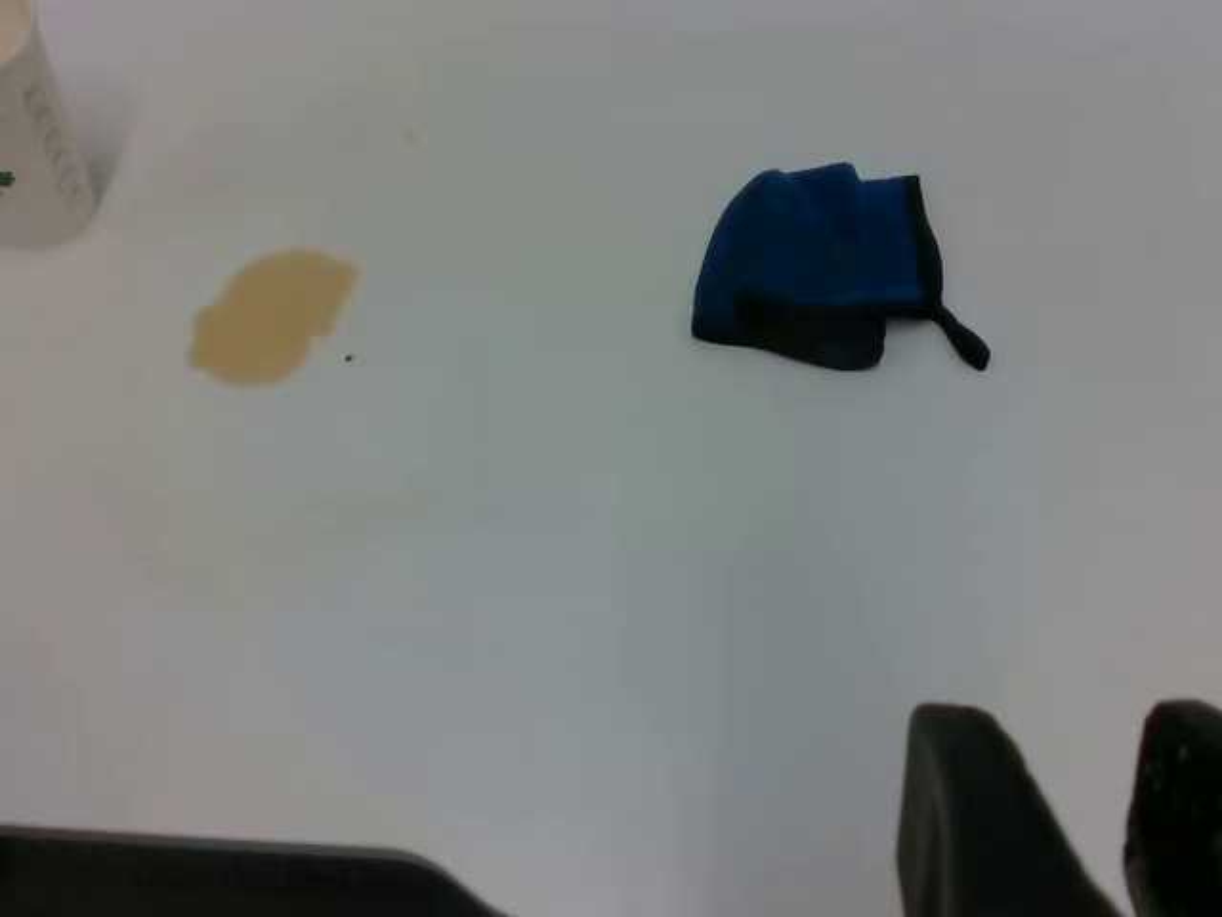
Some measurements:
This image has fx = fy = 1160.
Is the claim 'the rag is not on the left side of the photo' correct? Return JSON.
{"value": "yes"}
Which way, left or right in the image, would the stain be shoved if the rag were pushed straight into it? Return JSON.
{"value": "left"}
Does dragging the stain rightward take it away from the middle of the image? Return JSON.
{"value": "no"}
